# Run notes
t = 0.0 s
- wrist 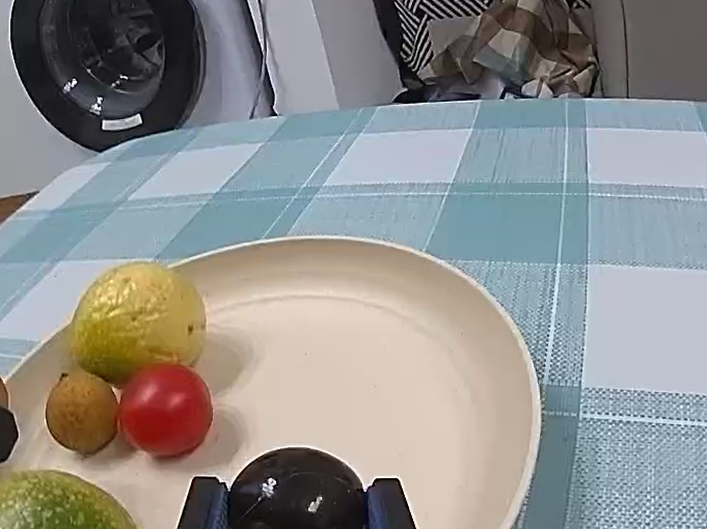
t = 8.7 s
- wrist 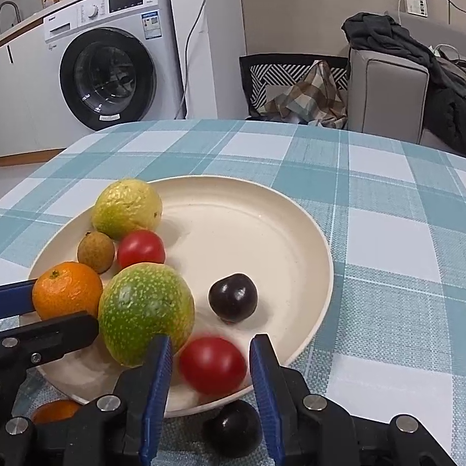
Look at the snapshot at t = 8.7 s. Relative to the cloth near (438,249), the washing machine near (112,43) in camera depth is farther.
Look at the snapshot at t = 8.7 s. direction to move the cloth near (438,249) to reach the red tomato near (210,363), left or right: left
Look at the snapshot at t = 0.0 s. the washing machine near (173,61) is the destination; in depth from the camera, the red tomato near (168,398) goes farther
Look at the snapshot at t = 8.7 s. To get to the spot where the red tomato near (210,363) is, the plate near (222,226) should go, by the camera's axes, 1 cm left, 7 cm down and 11 cm back.
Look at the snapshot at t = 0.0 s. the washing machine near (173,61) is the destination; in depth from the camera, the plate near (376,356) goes farther
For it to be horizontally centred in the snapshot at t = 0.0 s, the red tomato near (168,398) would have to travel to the right.
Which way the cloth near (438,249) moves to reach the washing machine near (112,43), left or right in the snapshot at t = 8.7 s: left.
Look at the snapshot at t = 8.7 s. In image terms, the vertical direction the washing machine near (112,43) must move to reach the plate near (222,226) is down.
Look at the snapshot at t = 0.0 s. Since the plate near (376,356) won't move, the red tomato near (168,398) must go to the right in the image to meet it.
